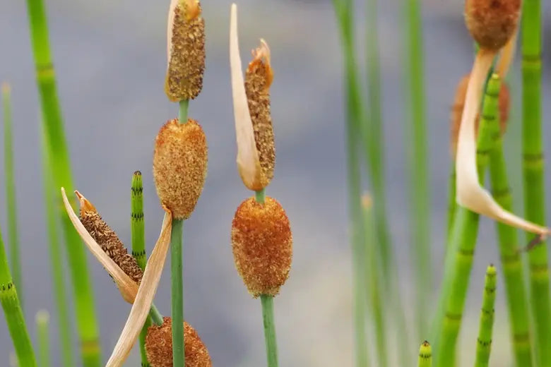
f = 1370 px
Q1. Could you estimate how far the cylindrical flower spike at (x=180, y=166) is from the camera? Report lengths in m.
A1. 0.401 m

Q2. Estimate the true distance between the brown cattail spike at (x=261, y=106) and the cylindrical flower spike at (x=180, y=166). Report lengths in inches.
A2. 1.2 in

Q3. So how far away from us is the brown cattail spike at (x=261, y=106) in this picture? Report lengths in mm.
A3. 403 mm

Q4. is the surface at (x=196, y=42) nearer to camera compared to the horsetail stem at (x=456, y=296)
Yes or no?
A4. yes

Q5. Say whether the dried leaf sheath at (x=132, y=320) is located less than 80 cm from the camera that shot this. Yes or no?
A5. yes

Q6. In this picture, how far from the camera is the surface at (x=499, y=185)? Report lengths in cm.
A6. 54.6 cm

